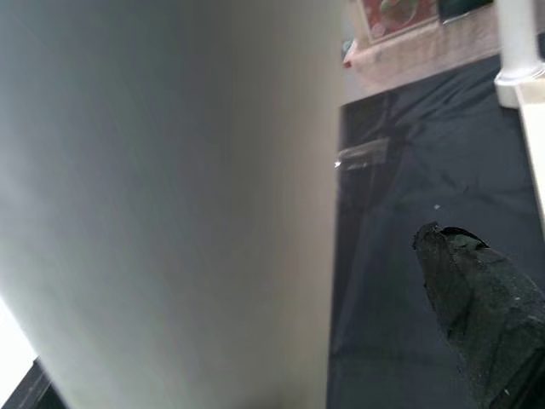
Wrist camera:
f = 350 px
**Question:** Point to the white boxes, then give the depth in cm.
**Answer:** not found

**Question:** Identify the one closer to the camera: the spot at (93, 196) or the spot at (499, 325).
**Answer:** spot at (93, 196)

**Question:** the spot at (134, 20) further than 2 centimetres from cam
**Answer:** yes

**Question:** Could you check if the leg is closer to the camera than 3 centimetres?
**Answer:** no

